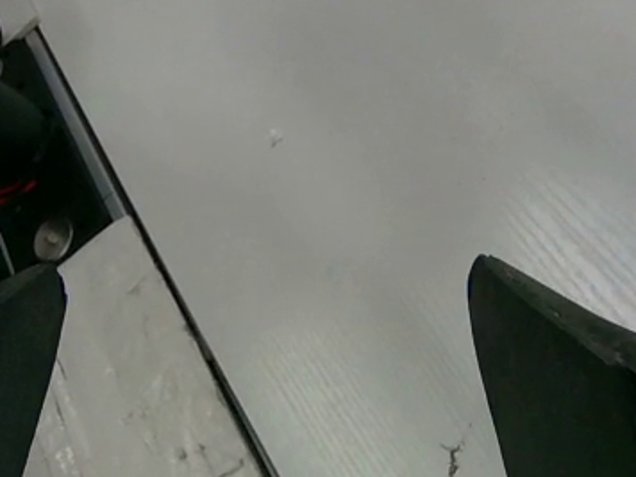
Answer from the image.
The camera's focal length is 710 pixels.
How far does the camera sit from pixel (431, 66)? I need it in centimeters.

37.7 cm

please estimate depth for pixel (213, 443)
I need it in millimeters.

355 mm

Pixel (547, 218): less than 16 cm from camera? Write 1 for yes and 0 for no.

0

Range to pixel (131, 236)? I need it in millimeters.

417 mm

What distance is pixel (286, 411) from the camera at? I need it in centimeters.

34.6 cm

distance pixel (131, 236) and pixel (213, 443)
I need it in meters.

0.134 m

